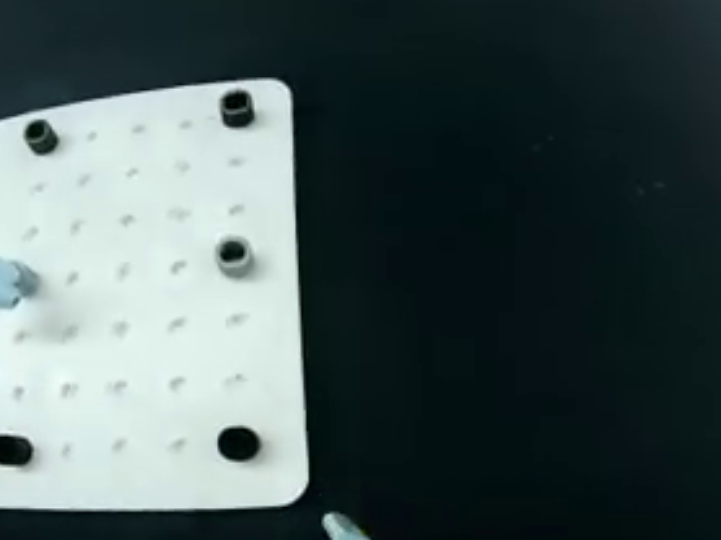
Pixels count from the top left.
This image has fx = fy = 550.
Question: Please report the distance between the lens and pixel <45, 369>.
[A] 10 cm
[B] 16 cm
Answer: [B]

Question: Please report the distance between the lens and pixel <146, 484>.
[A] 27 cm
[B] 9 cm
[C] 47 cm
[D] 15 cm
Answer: [D]

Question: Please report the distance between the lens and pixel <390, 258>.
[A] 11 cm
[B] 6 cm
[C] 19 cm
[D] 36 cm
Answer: [C]

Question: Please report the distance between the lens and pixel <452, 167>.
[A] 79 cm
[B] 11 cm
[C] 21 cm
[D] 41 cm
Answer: [C]

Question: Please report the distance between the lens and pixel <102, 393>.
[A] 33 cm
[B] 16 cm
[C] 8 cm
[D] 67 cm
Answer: [B]

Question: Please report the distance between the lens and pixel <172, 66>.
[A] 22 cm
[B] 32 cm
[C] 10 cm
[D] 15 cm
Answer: [A]

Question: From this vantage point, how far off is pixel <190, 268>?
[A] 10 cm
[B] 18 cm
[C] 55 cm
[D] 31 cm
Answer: [B]

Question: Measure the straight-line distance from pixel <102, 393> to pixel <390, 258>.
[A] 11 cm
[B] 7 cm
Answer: [A]

